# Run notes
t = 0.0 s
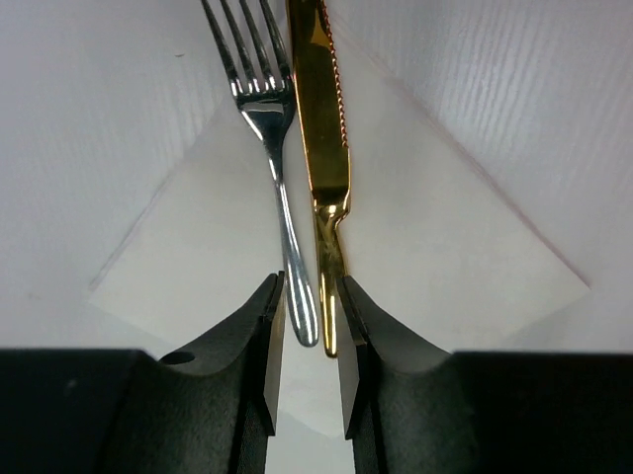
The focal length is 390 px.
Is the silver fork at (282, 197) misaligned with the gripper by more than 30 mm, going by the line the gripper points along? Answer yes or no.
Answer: No
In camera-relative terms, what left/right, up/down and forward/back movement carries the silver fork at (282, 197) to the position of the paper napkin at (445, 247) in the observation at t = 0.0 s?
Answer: Right 82 mm, down 24 mm, forward 8 mm
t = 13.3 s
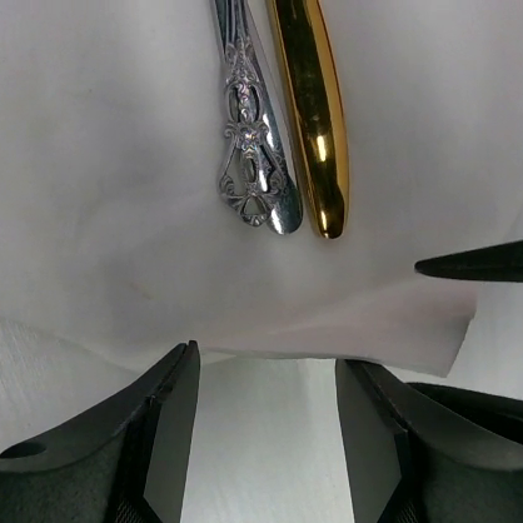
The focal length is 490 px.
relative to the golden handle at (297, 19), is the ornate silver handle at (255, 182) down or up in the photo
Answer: Down
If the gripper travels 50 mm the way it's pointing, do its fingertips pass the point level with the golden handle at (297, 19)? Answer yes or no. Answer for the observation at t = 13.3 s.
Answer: No
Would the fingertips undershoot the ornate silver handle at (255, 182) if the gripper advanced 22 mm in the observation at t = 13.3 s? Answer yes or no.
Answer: Yes
